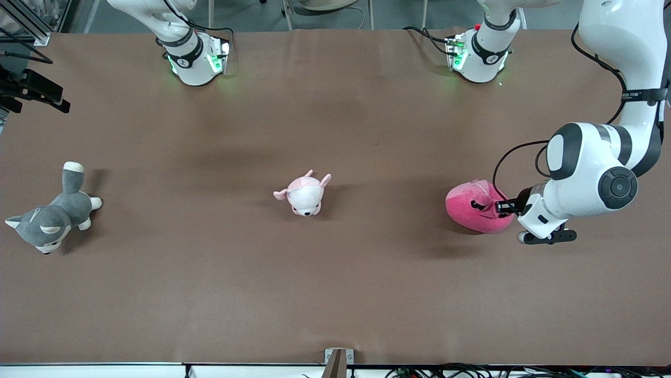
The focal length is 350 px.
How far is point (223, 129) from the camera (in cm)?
122.6
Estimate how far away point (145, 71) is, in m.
1.323
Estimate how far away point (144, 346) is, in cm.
98.4
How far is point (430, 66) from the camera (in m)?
1.311
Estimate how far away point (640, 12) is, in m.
0.546
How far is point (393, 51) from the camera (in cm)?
133.0
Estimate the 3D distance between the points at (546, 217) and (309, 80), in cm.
91.3
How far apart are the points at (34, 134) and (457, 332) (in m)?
1.555
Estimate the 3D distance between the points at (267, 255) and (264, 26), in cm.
195.5
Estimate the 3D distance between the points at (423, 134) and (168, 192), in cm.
88.9
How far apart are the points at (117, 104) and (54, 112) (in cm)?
22.5
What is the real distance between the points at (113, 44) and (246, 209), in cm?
89.8
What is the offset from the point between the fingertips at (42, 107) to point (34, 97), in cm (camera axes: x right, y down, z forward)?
4.0, -0.2, -6.3
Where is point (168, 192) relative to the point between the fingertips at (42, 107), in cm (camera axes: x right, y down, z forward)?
-1.6, 16.2, 51.0
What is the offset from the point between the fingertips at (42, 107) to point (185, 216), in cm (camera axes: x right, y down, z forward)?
5.6, 23.6, 48.1
